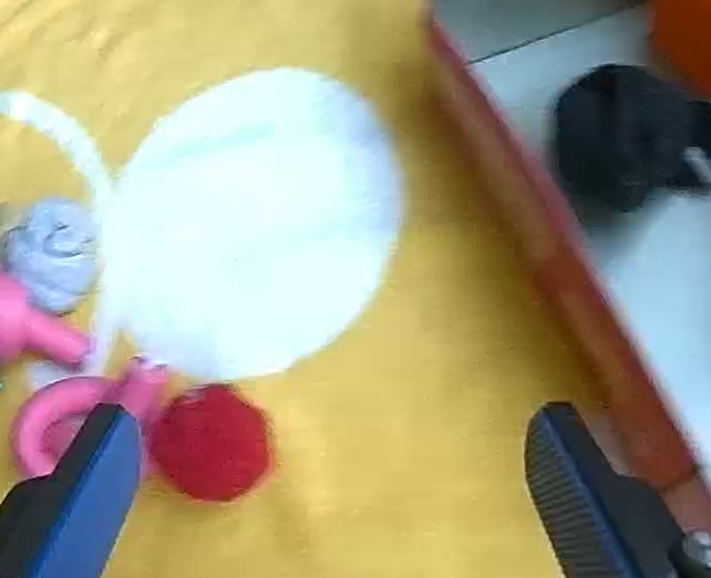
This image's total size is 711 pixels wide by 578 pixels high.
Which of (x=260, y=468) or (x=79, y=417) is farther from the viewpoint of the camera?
(x=79, y=417)

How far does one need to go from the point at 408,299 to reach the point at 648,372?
10.7 cm

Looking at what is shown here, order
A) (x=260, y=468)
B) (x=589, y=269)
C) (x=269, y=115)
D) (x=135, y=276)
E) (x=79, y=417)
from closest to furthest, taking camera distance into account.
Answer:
1. (x=589, y=269)
2. (x=260, y=468)
3. (x=79, y=417)
4. (x=135, y=276)
5. (x=269, y=115)

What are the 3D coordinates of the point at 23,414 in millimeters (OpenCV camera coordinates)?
(-125, 50, 235)

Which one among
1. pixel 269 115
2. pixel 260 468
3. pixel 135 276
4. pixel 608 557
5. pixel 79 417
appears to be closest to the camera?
pixel 608 557

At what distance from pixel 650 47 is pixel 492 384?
0.584 ft

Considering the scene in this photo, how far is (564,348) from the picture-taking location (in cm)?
23.7

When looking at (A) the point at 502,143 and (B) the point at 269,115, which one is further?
(B) the point at 269,115

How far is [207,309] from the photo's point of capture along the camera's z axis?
0.27 m

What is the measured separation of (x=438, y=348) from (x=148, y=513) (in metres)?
0.12

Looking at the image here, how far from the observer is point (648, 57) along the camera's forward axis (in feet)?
0.93

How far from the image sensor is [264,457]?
0.22 m

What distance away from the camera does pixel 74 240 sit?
26.9 centimetres

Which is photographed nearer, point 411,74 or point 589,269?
point 589,269

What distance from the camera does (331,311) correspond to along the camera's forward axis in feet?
0.85

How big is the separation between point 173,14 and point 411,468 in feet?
0.93

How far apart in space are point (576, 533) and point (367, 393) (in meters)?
0.15

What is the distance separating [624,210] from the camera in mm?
229

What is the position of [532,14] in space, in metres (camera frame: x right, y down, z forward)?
(0.081, -0.122, 0.283)

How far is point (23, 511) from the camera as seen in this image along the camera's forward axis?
0.278ft

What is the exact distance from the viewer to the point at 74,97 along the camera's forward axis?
0.34 m

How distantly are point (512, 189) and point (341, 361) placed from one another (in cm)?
8.7

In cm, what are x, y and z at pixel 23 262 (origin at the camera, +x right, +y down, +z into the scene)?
(-13.8, -0.9, 26.2)
